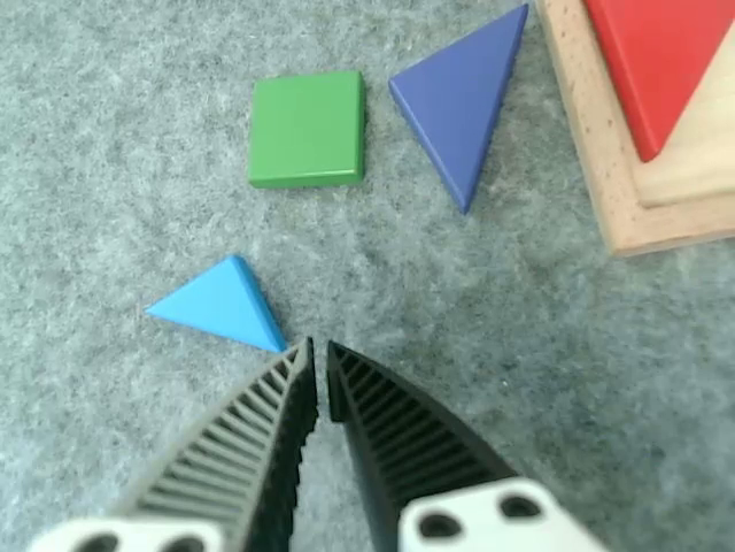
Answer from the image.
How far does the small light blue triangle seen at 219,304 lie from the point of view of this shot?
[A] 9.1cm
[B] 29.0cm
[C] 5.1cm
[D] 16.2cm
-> [D]
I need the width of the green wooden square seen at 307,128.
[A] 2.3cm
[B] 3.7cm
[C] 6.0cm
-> [B]
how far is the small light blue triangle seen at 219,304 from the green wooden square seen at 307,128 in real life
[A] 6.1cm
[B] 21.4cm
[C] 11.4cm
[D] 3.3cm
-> [A]
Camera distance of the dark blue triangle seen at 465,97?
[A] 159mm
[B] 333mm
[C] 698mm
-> [A]
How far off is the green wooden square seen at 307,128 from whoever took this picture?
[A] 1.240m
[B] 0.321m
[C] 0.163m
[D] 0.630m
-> [C]
